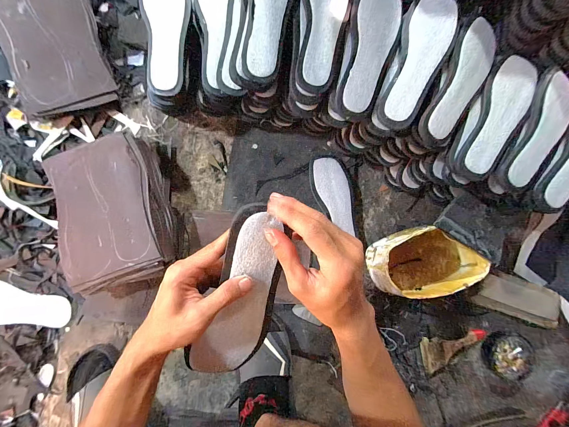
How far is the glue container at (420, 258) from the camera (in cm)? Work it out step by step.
Edges: (373, 282), (487, 259)
Actual span ~ 24.5 cm
Span in the image = sqrt((487 - 373)**2 + (282 - 259)**2) = 116 px
Focal length ~ 260 px
Depth = focal length * actual span / span in the image = 260 * 24.5 / 116 = 54.9 cm
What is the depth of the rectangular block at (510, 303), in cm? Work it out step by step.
Edges: (478, 287), (560, 315)
Actual span ~ 19.6 cm
Span in the image = sqrt((560 - 478)**2 + (315 - 287)**2) = 87 px
Depth = focal length * actual span / span in the image = 260 * 19.6 / 87 = 58.6 cm
